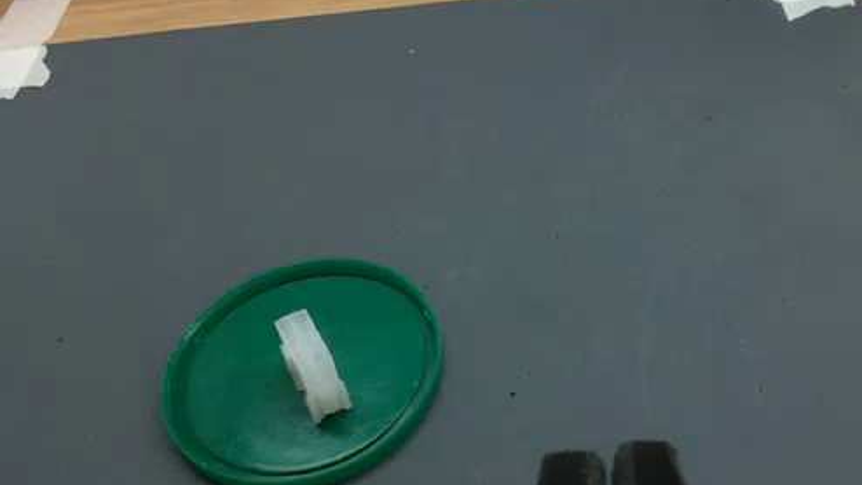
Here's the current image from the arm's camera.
What gripper opening do I need for the green lid?
=> 0.086 meters.
Could you estimate how far the green lid is from the camera?
=> 0.327 meters.
